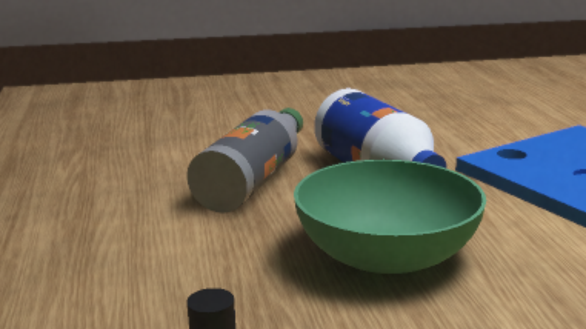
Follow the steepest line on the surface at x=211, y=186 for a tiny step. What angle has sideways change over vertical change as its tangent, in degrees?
0°.
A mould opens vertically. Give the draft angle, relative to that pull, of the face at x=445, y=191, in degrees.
21°.
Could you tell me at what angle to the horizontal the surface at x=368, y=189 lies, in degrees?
61°.
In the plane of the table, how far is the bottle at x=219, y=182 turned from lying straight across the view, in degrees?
69°.
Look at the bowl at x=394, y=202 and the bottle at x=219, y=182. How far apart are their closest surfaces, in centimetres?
6.2 cm.
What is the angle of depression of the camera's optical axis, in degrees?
21°.
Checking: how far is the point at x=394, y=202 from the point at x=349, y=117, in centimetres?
11.8 cm.
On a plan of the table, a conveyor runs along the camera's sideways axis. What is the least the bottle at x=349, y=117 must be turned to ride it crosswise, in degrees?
25°.
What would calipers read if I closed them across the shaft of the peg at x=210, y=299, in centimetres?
2.4 cm.
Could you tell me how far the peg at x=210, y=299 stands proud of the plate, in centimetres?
6.5 cm.
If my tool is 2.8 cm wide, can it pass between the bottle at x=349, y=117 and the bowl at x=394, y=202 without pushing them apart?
No.
